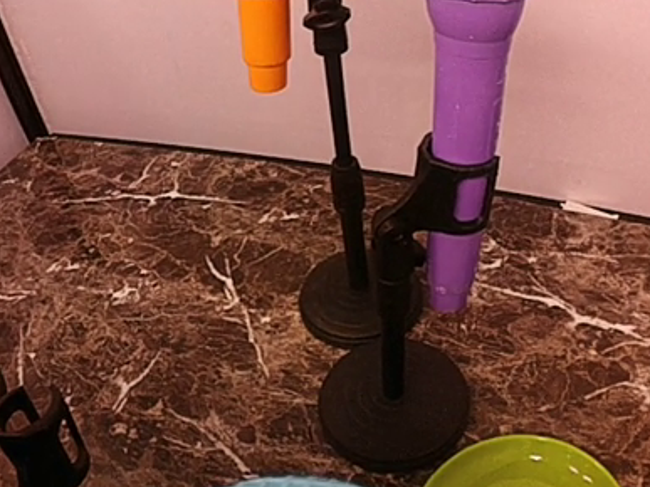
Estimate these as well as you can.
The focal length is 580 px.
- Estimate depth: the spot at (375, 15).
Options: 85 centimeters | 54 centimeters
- 54 centimeters
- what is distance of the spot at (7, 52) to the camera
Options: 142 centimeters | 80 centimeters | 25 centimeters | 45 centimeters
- 80 centimeters
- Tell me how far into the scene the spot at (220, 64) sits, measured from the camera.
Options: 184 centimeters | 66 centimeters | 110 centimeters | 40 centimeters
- 66 centimeters
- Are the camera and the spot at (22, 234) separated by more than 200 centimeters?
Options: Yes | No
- No
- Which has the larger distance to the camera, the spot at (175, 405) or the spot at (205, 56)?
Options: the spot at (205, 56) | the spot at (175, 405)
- the spot at (205, 56)
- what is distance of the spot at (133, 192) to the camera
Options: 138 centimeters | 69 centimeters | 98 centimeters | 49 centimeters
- 69 centimeters
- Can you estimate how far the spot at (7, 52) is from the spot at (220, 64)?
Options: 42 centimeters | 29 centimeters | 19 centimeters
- 42 centimeters
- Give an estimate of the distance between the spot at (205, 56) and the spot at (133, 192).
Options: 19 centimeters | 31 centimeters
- 19 centimeters
